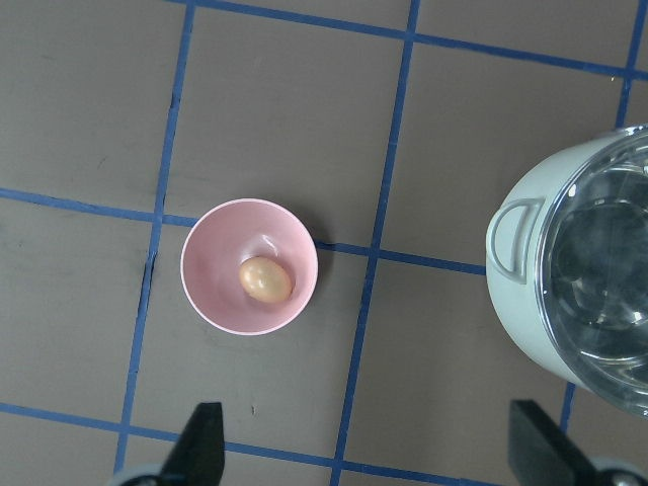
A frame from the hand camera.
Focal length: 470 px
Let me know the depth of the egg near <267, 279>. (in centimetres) 47.8 centimetres
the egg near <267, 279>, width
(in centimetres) 5.8 centimetres
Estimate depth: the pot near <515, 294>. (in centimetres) 42.1 centimetres
